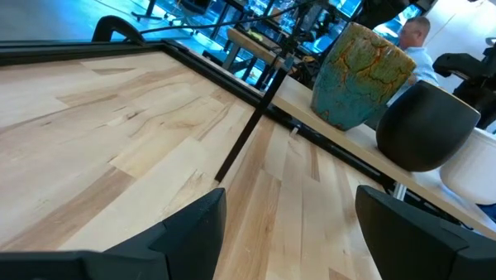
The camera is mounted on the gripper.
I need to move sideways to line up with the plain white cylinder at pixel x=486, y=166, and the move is 291 mm right.
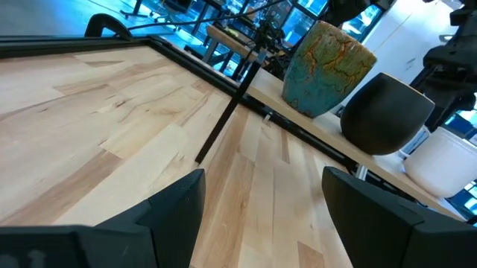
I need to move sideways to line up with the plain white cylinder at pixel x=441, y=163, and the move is 295 mm right.
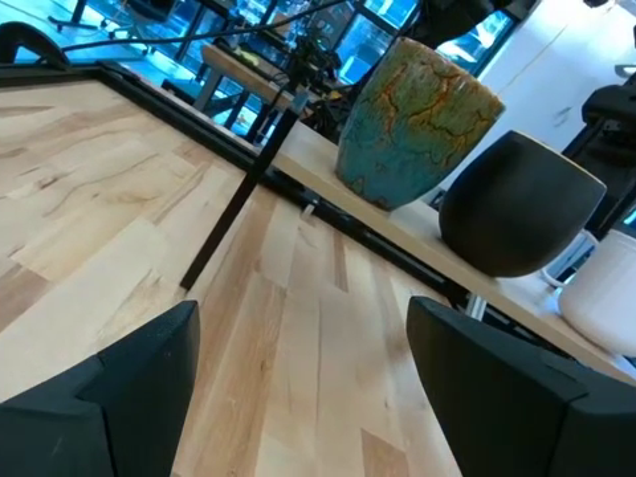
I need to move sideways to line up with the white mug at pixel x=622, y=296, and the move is 298 mm right.
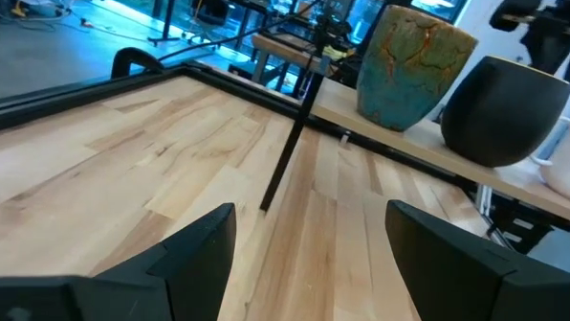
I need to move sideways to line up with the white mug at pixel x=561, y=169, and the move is 311 mm right.
